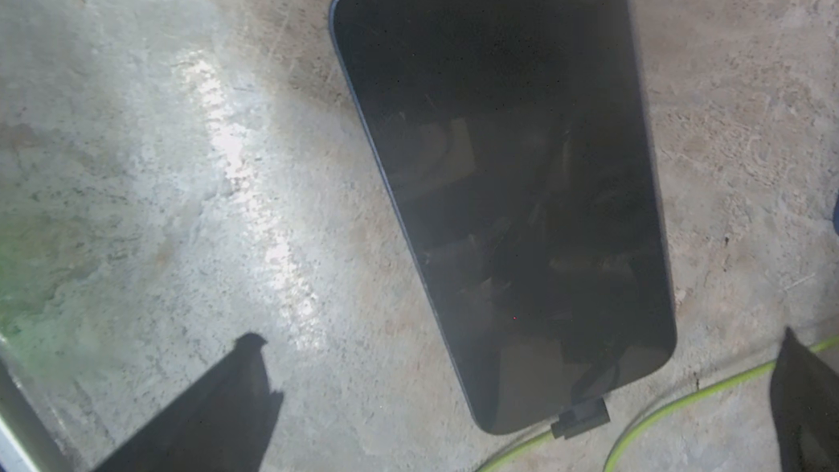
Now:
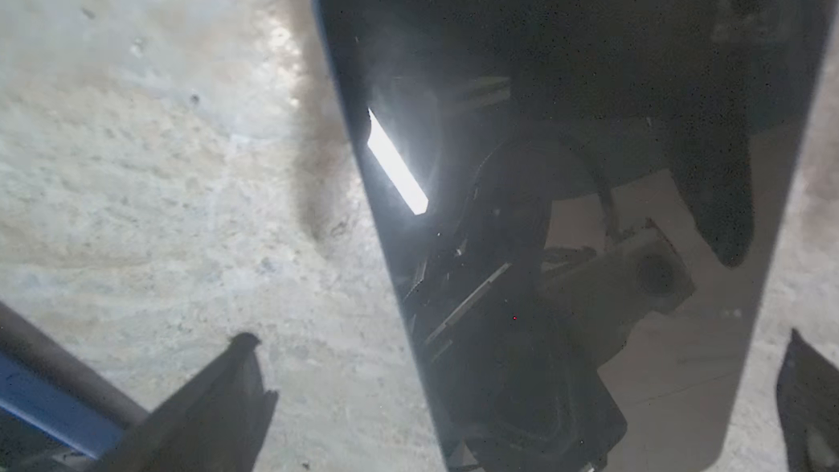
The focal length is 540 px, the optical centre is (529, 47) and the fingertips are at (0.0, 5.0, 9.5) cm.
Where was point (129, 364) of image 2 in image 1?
[675, 99]
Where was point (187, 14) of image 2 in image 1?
out of view
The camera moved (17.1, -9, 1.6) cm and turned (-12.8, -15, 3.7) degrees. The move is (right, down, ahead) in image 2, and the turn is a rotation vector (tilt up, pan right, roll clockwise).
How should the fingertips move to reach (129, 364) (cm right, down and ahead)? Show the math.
In image 1: (675, 99)
Lens distortion: small
Without the rotation = (675, 99) rotated by (12.8, 15, -3.7) degrees = (844, -40)
Disparity in x = 844 - 129 = 715 px
Pixels from centre = 844 - 529 = 315 px
Depth = (focal length * move right - pixels from centre * move ahead) / disparity = (540 * 17.1 - 315 * 1.6) / 715 = (9234 - 504) / 715 = 8730 / 715 = 12.2 cm
Right of the camera: about -9.1 cm
Down from the camera: about 6.7 cm
From the fingertips = (right, down, depth) - fingertips = (-9.1, 6.7, 12.2) - (0.0, 5.0, 9.5) = (-9.1, 1.7, 2.7) cm
If I closed now, would that point be between the fingertips? no
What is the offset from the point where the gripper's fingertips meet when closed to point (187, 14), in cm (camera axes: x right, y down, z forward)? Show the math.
In image 1: out of view, so can't triangulate
Depth: about 8.2 cm
Right of the camera = (x - centre x) * depth / focal length = (187 - 529) * 8.2 / 540 = -5.2 cm
Down from the camera = (y - centre y) * depth / focal length = (14 - 47) * 8.2 / 540 = -0.5 cm
From the fingertips = (right, down, depth) - fingertips = (-5.2, -0.5, 8.2) - (0.0, 5.0, 9.5) = (-5.2, -5.5, -1.3) cm
If I closed now, would that point be between the fingertips? no
